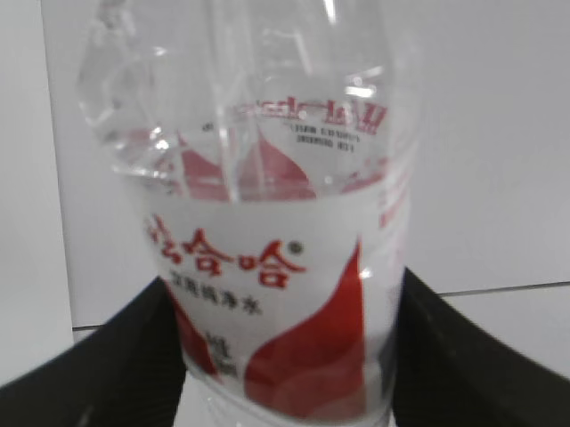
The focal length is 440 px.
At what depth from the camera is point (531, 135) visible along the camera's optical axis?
325mm

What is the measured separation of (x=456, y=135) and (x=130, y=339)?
0.302m

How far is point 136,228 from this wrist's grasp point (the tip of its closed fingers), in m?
0.279

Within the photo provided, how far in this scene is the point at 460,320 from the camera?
8.6cm

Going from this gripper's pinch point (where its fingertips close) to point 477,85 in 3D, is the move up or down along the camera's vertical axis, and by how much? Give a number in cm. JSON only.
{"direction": "up", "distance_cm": 10.8}

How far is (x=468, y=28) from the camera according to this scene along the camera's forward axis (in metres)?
0.323

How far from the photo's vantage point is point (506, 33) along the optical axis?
0.321m

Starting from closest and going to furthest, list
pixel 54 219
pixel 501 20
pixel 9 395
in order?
pixel 9 395, pixel 501 20, pixel 54 219

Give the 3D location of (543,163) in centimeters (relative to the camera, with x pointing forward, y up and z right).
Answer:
(32.5, 2.5, 18.9)

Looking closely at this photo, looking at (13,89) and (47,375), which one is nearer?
(47,375)

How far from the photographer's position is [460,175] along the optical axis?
1.084ft

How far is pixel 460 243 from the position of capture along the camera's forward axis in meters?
0.333

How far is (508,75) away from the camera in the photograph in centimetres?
32.3

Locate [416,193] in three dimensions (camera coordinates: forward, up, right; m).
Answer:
(0.334, 0.003, 0.099)

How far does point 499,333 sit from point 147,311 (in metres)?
0.320

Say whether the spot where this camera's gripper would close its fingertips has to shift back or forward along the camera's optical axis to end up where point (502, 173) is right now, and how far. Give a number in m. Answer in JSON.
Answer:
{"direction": "forward", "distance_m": 0.207}

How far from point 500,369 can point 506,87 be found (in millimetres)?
305

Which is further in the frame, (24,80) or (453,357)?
(24,80)

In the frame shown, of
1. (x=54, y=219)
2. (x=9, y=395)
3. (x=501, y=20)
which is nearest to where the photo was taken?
(x=9, y=395)

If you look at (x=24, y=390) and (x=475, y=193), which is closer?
(x=24, y=390)

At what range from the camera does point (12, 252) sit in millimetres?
316

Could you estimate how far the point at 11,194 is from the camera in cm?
32.3

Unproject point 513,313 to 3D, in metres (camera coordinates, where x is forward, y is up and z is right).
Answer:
(0.333, -0.088, 0.171)

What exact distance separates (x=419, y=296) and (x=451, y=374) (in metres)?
0.026

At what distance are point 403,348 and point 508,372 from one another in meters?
0.025

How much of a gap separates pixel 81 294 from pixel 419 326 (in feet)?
1.179

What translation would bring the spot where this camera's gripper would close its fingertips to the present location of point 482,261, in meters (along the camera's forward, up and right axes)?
(0.211, -0.024, 0.149)
